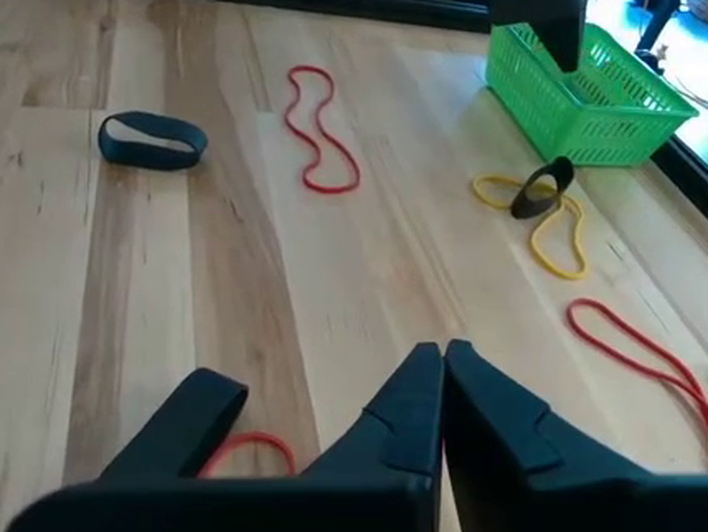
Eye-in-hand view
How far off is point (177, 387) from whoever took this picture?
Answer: 19.8 cm, roughly.
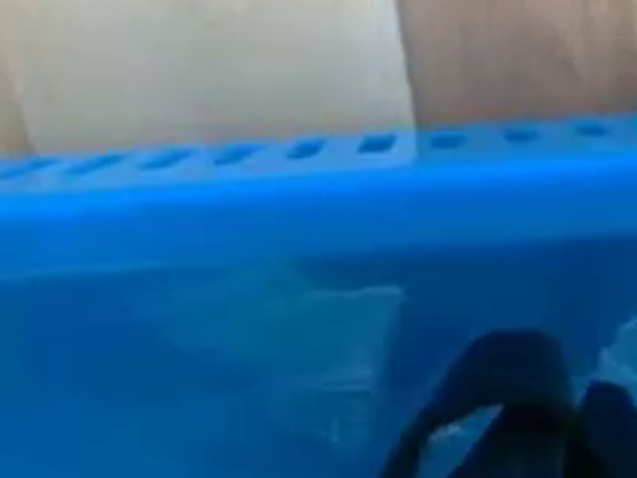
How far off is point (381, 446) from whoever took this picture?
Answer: 12.5 cm, roughly.
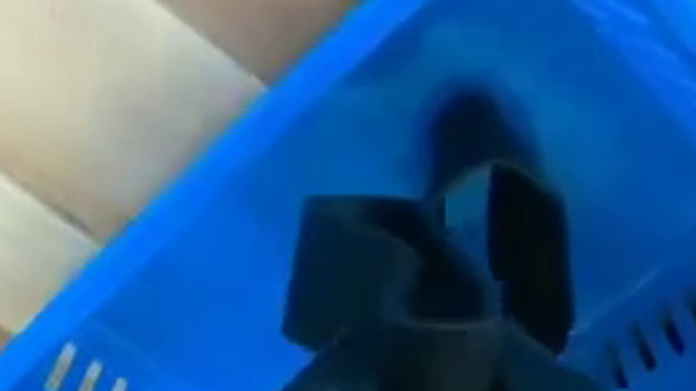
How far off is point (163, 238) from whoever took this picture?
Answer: 11.8 cm, roughly.
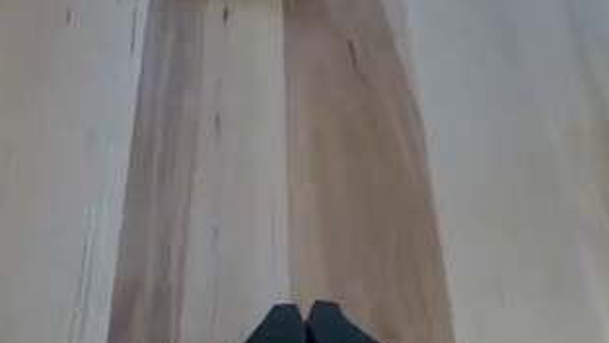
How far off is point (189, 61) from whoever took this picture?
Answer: 19.4 cm, roughly.
